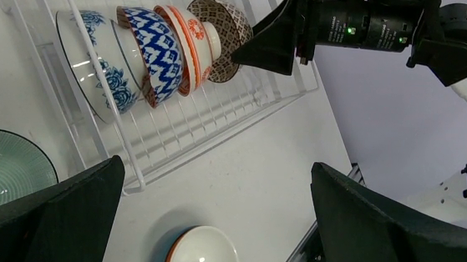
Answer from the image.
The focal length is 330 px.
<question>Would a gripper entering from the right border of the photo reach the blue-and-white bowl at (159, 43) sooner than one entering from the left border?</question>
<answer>No</answer>
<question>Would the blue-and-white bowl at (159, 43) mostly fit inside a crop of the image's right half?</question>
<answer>No</answer>
